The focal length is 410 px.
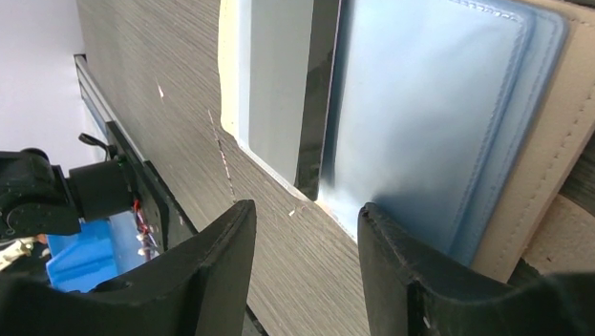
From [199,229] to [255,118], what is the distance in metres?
0.192

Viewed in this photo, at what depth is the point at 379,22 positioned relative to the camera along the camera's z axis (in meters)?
0.115

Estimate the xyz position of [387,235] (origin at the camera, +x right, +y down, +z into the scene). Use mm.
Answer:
(23, 17, 105)

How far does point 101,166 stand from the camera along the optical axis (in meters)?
0.455

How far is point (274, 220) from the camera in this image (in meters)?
0.226

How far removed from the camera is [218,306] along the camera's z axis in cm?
9.1

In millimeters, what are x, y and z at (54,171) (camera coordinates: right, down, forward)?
(-254, 3, 441)

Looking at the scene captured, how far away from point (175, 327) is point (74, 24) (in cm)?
68.3

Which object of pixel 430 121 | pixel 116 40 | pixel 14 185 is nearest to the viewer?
pixel 430 121

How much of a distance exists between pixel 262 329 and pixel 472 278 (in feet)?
0.771

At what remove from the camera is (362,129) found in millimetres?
132

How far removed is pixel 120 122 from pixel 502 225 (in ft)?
1.572

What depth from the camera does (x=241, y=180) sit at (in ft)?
0.821

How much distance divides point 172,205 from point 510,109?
34.8cm

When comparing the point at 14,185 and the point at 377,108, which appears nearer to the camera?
the point at 377,108

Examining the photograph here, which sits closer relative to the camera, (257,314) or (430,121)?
(430,121)

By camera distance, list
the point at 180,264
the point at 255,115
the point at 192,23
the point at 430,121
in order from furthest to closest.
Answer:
the point at 192,23, the point at 255,115, the point at 430,121, the point at 180,264

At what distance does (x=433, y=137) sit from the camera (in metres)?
0.110

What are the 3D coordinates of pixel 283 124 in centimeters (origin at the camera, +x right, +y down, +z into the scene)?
(-0.5, -1.7, 16.3)

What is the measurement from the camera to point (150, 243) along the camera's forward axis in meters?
0.483

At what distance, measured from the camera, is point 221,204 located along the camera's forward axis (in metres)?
0.290

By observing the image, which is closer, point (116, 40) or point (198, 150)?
point (198, 150)

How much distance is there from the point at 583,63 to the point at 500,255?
0.168 feet
